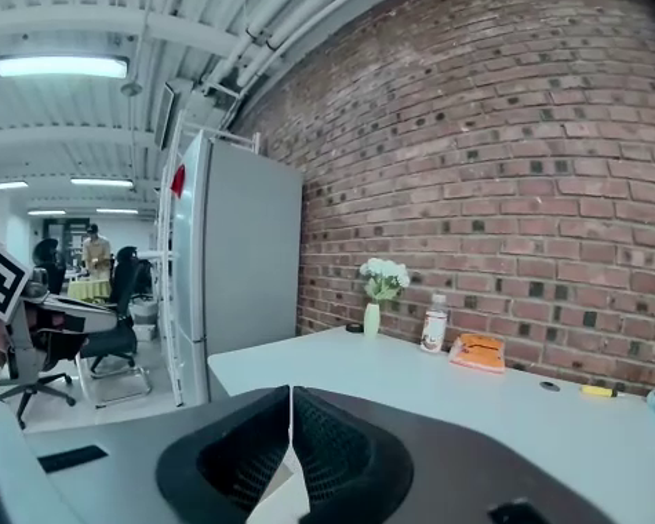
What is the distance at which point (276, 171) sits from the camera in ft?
3.145

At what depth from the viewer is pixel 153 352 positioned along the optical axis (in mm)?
1681

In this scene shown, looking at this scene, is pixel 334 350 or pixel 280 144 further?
pixel 280 144

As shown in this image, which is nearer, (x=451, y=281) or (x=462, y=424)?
(x=462, y=424)

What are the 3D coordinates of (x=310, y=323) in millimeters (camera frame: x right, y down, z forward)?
(-85, 329, 1089)

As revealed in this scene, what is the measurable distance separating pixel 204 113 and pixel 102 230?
3.220 meters

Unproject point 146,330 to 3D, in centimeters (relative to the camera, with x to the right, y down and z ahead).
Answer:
(-228.0, 82.6, 197.9)

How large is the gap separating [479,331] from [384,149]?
758 millimetres

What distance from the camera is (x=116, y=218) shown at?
2.841 metres

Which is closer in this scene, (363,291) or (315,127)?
(363,291)

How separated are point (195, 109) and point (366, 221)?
6.837 feet

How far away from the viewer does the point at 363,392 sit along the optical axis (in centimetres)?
38.2

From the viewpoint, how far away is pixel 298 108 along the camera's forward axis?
1234 millimetres

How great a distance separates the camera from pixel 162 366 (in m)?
1.455

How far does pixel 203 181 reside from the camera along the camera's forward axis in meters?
0.697

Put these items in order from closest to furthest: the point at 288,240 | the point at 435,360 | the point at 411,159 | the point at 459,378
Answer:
the point at 459,378
the point at 435,360
the point at 411,159
the point at 288,240

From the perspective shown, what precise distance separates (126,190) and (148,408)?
13.101ft

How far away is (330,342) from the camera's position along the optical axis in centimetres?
66.2

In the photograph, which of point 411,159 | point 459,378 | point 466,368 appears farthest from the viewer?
point 411,159

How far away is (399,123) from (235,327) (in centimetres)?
108.8

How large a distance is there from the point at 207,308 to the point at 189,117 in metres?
2.164

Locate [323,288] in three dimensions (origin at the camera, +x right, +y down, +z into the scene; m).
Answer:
(-0.019, 0.134, 1.041)

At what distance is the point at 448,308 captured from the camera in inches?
25.57
